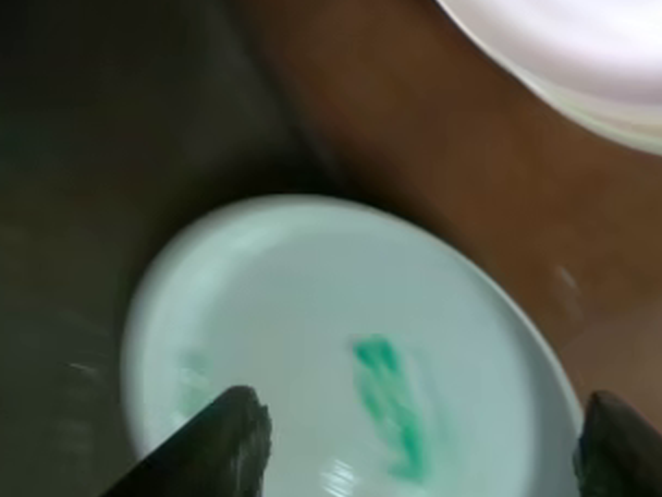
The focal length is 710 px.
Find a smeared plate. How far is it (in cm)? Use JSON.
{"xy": [308, 301], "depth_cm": 27.2}
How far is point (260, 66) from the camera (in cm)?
27.5
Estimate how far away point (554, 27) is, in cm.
25.0
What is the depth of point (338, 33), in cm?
26.7
